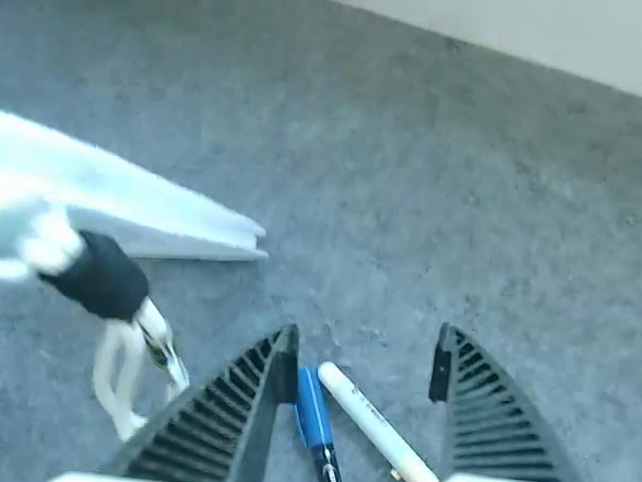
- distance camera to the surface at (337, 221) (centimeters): 32.5
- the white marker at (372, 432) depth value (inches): 9.5
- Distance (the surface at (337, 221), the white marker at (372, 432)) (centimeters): 13.7
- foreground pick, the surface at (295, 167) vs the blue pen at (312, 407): blue pen at (312, 407)
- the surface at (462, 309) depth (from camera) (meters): 0.282
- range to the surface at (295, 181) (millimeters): 347
